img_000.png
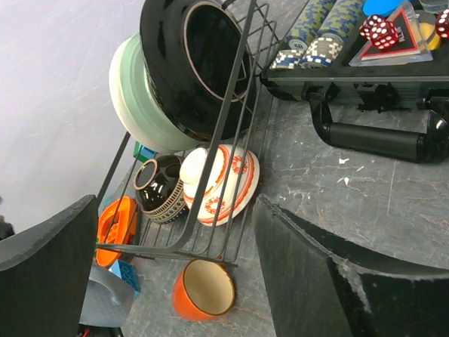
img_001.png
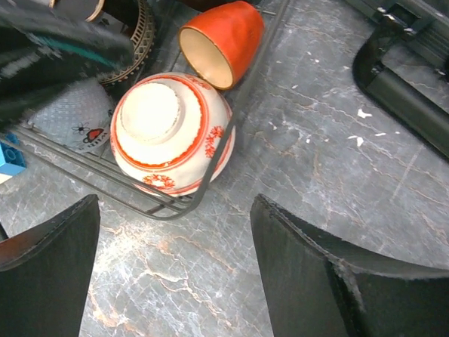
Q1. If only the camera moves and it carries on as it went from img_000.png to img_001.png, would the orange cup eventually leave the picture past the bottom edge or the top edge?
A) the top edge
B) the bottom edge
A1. A

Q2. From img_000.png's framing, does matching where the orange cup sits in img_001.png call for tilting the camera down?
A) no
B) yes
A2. B

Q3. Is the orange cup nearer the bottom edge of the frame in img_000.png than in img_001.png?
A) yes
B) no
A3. A

